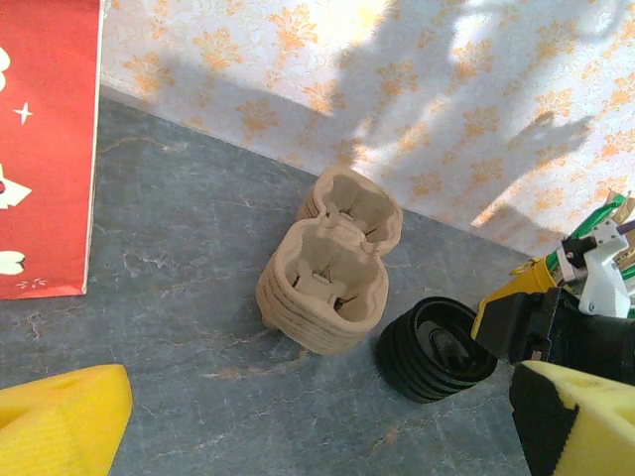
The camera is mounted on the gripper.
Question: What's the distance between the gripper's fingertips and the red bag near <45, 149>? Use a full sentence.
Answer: The gap from the gripper tips to the red bag near <45, 149> is around 197 millimetres.

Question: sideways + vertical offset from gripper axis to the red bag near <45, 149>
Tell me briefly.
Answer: You'd move 144 millimetres to the left and 26 millimetres up.

